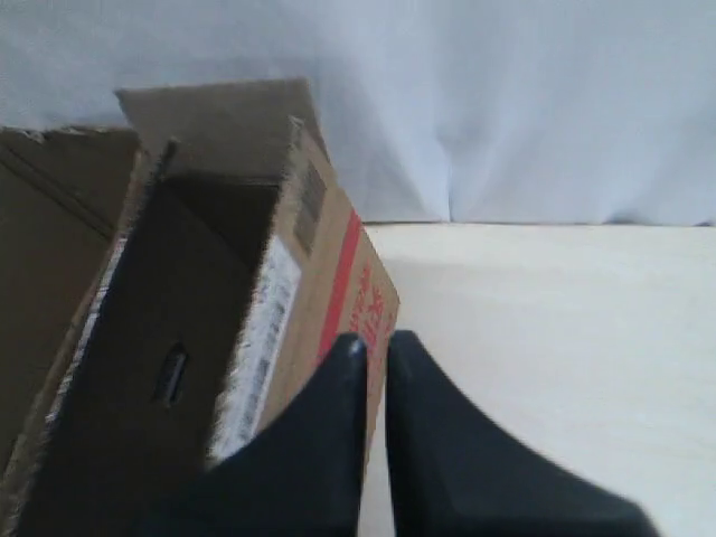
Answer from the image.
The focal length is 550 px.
Is pixel (355,139) less than 0.2 meters from the camera? (Y/N)
N
Tell me how far it is between pixel (48,359) and pixel (123,153). I need it in metres.
0.261
So which is further, pixel (291,67) or pixel (48,359)?
pixel (48,359)
Which one is less deep in the scene, pixel (255,385) or pixel (200,22)?
pixel (255,385)
